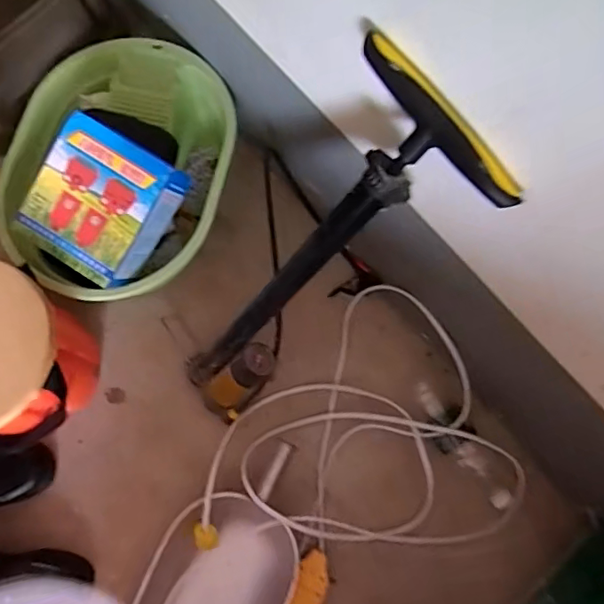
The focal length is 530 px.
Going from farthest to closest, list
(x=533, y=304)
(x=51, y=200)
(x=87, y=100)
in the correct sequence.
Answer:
(x=87, y=100) → (x=51, y=200) → (x=533, y=304)

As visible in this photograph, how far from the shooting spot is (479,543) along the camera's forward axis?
0.825 metres

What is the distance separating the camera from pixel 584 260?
54.0cm

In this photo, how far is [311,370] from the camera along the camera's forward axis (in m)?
0.904

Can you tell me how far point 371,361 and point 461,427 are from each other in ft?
0.580

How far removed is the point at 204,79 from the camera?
37.13 inches

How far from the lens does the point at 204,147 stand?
962 millimetres

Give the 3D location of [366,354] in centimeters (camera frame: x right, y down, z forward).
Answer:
(11.0, 9.0, 90.6)

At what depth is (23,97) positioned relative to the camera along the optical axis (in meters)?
0.970

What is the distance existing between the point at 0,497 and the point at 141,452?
216mm

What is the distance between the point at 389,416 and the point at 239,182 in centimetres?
47.9

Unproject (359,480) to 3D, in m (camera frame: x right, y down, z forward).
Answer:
(0.090, 0.282, 0.836)

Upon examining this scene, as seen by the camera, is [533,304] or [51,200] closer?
[533,304]

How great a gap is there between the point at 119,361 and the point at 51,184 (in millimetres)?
309

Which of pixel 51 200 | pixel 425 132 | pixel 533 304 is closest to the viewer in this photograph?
pixel 425 132

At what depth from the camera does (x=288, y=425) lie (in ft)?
2.888

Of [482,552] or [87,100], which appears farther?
[87,100]

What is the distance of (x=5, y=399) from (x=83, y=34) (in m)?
0.657

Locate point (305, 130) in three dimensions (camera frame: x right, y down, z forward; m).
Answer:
(0.006, -0.249, 0.771)

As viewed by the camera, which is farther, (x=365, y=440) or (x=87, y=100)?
(x=87, y=100)

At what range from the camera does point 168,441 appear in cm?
90.0

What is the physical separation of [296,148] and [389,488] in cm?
55.1

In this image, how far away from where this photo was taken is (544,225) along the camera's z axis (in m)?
0.537
